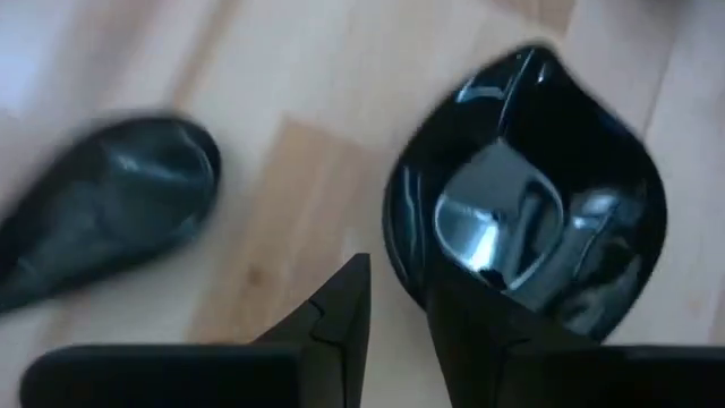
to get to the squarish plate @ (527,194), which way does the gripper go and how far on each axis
Right by 3.9 cm, then up by 2.0 cm, then forward by 0.9 cm

